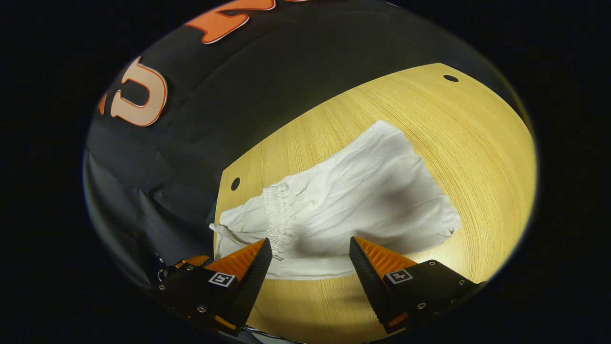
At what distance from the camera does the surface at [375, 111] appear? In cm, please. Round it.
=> Close to 33 cm.
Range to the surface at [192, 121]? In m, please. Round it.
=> That's 0.37 m.
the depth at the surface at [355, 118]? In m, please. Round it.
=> 0.36 m, roughly.
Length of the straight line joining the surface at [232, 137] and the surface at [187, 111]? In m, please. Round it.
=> 0.22 m
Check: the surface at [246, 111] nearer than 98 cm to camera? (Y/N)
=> Y
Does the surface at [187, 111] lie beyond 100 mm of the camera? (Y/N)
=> Y
